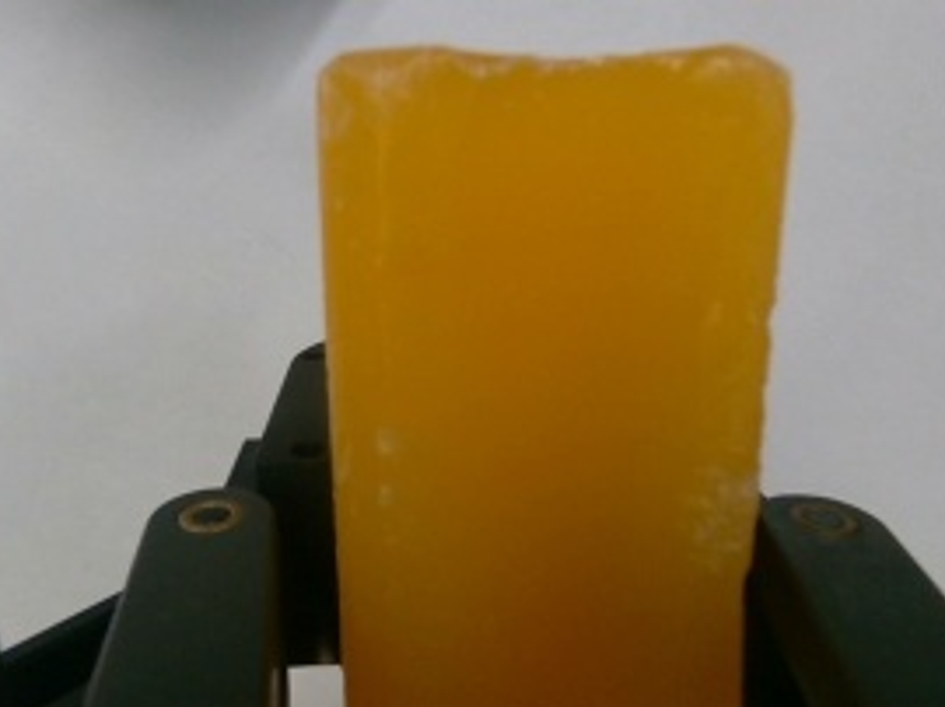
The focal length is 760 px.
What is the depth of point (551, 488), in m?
0.068
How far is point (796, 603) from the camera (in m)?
0.068
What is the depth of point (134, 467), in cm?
18.8
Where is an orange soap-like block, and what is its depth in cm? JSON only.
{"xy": [554, 190], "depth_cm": 6.3}
